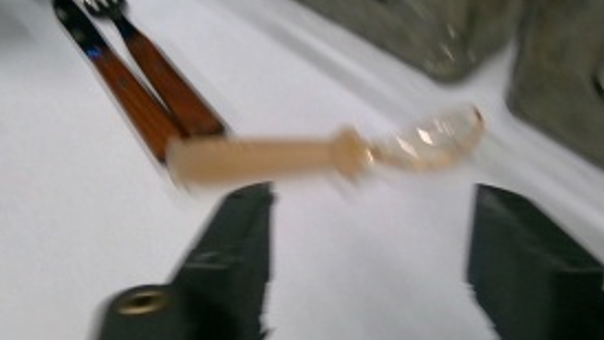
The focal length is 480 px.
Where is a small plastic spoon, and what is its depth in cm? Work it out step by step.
Position in the image: (208, 160)
Edge pixels: (168, 169), (481, 134)
Span in the image = √((481 − 168)² + (169 − 134)²) = 315 px
True span ≈ 13.1 cm
Depth = focal length × true span ÷ span in the image = 480 × 13.1 ÷ 315 = 20.0 cm
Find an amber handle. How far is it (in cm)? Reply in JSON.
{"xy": [186, 104], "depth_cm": 22.5}
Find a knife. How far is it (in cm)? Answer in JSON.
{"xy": [157, 129], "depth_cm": 22.0}
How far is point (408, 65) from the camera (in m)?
0.230
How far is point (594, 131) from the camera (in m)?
0.171
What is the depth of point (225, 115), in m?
0.231
